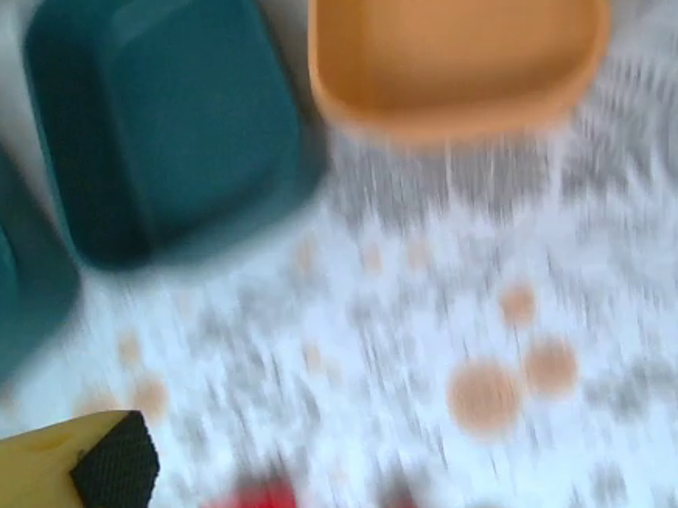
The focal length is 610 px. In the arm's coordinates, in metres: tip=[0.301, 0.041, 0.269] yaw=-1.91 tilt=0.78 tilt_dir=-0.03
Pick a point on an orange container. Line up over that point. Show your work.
Orange container: pixel (459, 2)
Spot straight below the gripper: (565, 402)
Error right in the image ≈ -0.045 m
Error up in the image ≈ 0.251 m
Image right, in the arm's axes = (cos(yaw), sin(yaw)) = (cos(-1.91), sin(-1.91)) = (-0.333, -0.943)
Image up, in the arm's axes = (-sin(yaw), cos(yaw)) = (0.943, -0.333)
Move = error right · image right + error up · image up = -0.045 · (-0.333, -0.943) + 0.251 · (0.943, -0.333) = (0.252, -0.041) m
Target = tip + move = (0.301, 0.041) + (0.252, -0.041) = (0.553, 0.000) m
Distance to move = √(0.252² + (-0.041)²) = 0.255 m
Lined up before the move (within 0.02 m)? 0.255 ≥ 0.02, so no
